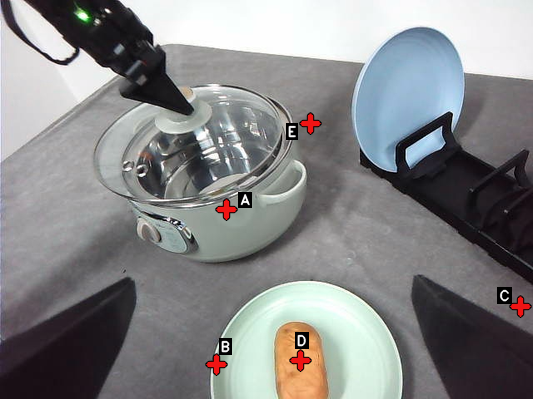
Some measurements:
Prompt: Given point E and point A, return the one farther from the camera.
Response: point E

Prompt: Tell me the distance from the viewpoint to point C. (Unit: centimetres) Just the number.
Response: 42.3

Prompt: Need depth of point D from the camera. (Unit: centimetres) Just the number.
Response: 36.8

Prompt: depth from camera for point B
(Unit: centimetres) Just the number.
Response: 41.7

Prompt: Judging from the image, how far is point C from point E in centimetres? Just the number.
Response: 44.6

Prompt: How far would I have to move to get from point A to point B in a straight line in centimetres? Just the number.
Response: 17.3

